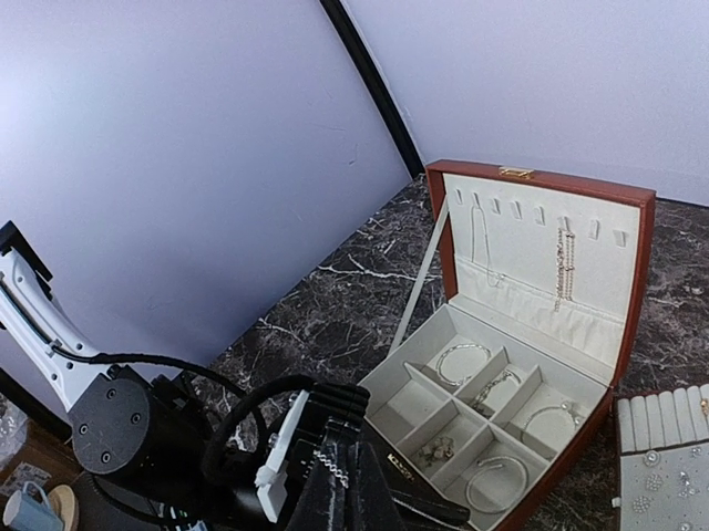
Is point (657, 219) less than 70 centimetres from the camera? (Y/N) Y
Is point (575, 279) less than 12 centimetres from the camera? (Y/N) N
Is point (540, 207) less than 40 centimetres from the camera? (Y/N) Y
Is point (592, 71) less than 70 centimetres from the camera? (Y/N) Y
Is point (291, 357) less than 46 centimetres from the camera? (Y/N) N
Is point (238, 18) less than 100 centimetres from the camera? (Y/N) Y
